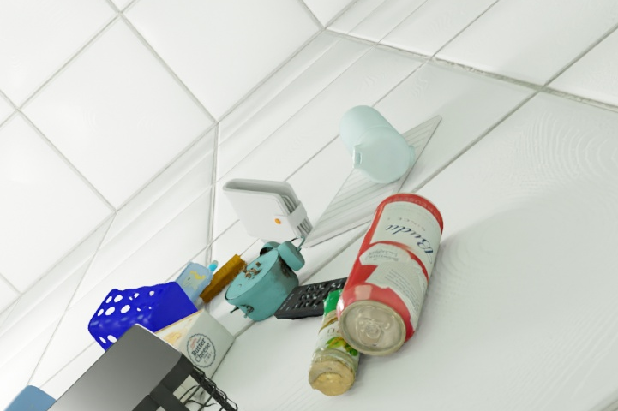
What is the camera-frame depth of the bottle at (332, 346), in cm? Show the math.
Edge pixels: (341, 289), (318, 390)
Actual span parallel to the image plane ≈ 9.0 cm
Span in the image = sqrt((341 - 318)^2 + (390 - 289)^2) = 104 px
Focal length ≈ 790 px
Depth = focal length * actual span / span in the image = 790 * 9.0 / 104 = 68.4 cm
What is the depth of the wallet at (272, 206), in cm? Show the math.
Edge pixels: (223, 185), (310, 231)
Actual span parallel to the image plane ≈ 13.3 cm
Span in the image = sqrt((310 - 223)^2 + (231 - 185)^2) = 98 px
Depth = focal length * actual span / span in the image = 790 * 13.3 / 98 = 107.2 cm
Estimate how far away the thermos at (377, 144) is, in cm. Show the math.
Edge pixels: (343, 114), (404, 176)
Actual span parallel to the image plane ≈ 11.2 cm
Span in the image = sqrt((404 - 343)^2 + (176 - 114)^2) = 87 px
Depth = focal length * actual span / span in the image = 790 * 11.2 / 87 = 101.7 cm
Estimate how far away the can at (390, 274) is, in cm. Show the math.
Edge pixels: (413, 193), (366, 355)
Actual span parallel to the image plane ≈ 14.7 cm
Span in the image = sqrt((413 - 366)^2 + (355 - 193)^2) = 169 px
Depth = focal length * actual span / span in the image = 790 * 14.7 / 169 = 68.7 cm
